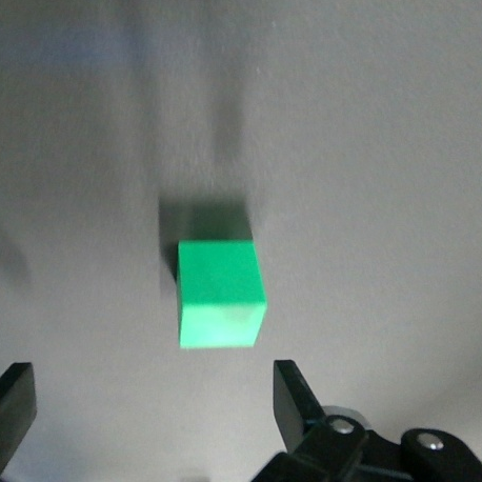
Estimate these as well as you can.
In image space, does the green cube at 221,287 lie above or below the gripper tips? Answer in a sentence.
In the photo, the green cube at 221,287 is above the gripper tips.

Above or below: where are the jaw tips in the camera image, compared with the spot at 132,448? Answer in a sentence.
In the camera image, the jaw tips are above the spot at 132,448.

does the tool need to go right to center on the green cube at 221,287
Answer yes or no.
yes

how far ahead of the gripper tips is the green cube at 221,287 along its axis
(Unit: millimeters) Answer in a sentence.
Looking down the gripper's axis, the fingertips are behind the green cube at 221,287 by 12 mm.

